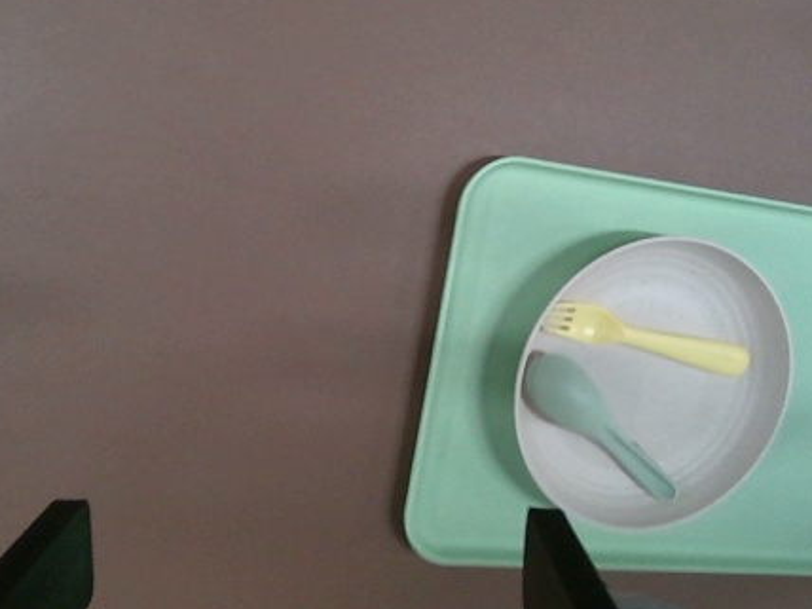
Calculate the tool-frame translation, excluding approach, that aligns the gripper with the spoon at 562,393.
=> right by 14.0 centimetres, down by 4.1 centimetres
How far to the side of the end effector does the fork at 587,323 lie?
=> right by 15.8 centimetres
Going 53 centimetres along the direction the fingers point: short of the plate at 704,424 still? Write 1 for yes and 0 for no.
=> 0
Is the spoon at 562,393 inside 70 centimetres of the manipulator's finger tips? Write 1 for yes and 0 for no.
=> 1
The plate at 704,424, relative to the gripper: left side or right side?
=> right
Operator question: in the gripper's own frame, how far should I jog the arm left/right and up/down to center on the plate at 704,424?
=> right by 24.9 centimetres, down by 7.2 centimetres
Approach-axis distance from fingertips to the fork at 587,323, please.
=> 30.7 centimetres
